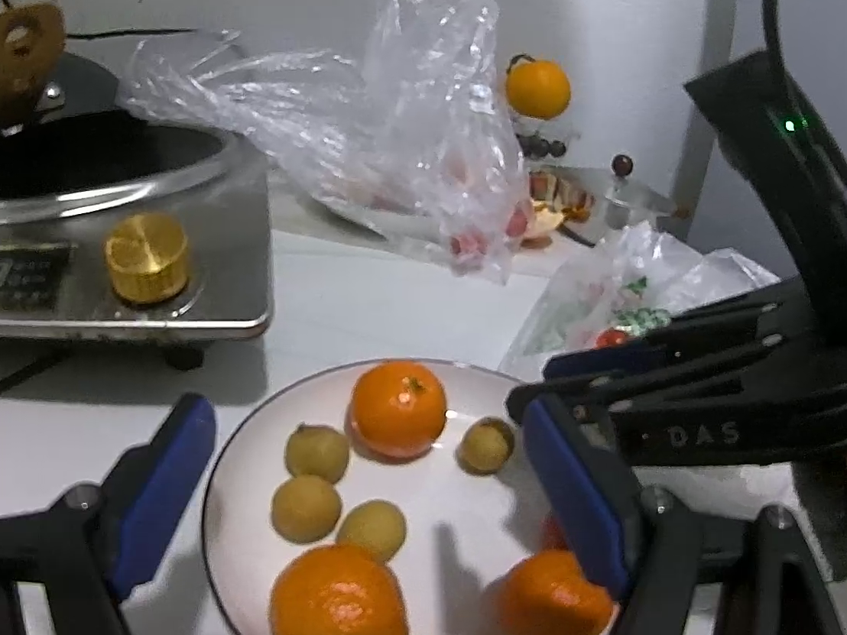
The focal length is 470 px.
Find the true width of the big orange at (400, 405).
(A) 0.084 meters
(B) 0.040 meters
B
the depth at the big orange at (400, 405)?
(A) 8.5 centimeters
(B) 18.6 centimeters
B
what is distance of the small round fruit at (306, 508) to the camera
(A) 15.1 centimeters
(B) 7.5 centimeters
A
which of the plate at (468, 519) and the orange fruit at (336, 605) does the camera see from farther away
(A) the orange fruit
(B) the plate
B
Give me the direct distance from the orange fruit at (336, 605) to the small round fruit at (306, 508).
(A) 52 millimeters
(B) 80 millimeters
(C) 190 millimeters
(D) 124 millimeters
A
